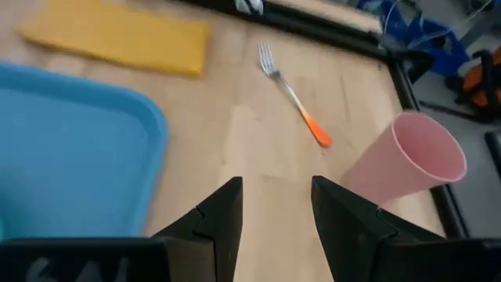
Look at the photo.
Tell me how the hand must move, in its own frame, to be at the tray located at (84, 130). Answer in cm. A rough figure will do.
left 19 cm, then down 3 cm, then forward 16 cm
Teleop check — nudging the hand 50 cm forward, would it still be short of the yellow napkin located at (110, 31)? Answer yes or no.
no
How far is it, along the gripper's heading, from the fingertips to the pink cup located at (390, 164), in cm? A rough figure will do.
13 cm
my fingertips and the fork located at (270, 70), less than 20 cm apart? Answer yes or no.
no
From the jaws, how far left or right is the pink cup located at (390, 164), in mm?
right 129 mm
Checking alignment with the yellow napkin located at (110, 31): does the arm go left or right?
left
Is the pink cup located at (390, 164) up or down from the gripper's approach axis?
down
